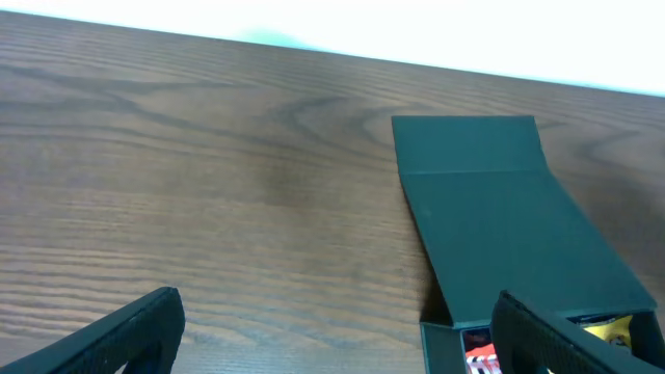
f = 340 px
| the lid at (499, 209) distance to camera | 15 in |
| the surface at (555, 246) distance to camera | 14 in |
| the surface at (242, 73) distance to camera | 16 in |
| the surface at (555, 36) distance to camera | 18 in |
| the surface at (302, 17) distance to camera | 17 in |
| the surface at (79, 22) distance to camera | 16 in |
